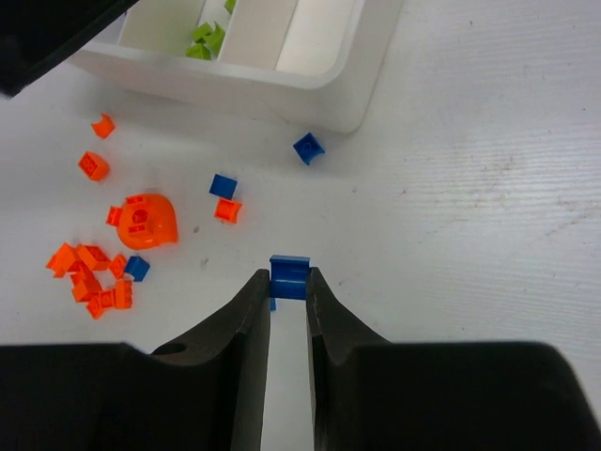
(1) Camera distance of the blue lego at x=289, y=275? Give it in cm. Reply in plain English.
Solution: Looks like 14.6 centimetres.
(2) Camera distance of the tray wall at x=283, y=89? Give it in cm. Reply in plain English.
Solution: Looks like 18.3 centimetres.
(3) Camera distance of the point at x=286, y=217? Give it in cm. Reply in plain English.
Solution: Looks like 26.9 centimetres.
(4) Camera distance of the point at x=584, y=365? Give it in cm. Reply in plain English.
Solution: Looks like 19.8 centimetres.
(5) Camera distance of the point at x=190, y=207? Give it in cm. Reply in plain English.
Solution: Looks like 30.0 centimetres.
(6) Camera distance of the point at x=372, y=218? Give it in cm. Reply in plain English.
Solution: Looks like 24.8 centimetres.
